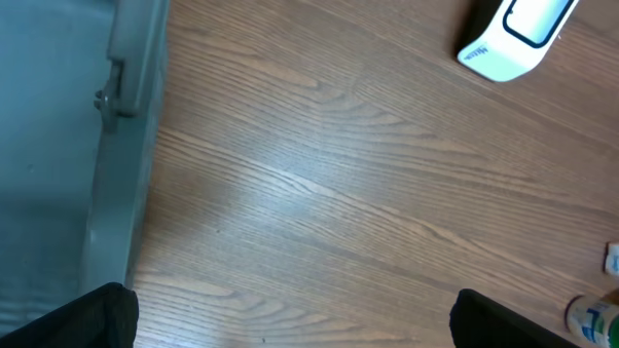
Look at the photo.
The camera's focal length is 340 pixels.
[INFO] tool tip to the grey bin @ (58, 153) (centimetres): 37.2
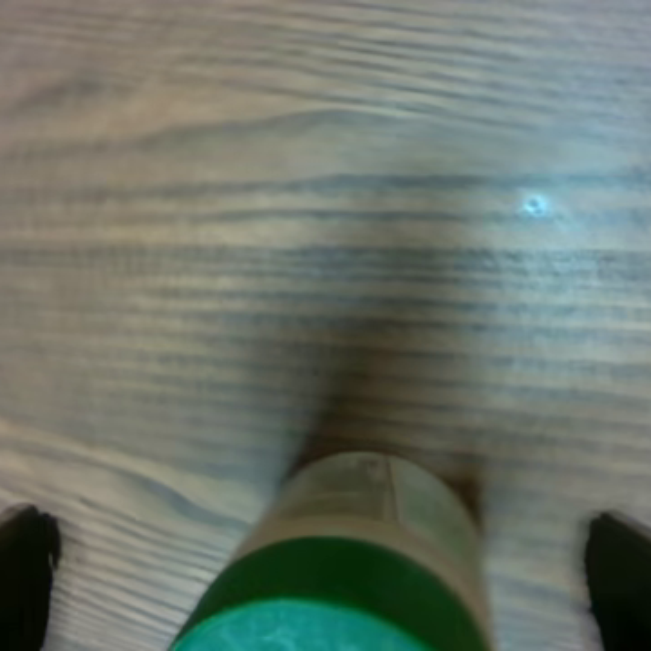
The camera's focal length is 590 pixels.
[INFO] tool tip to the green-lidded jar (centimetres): 1.2
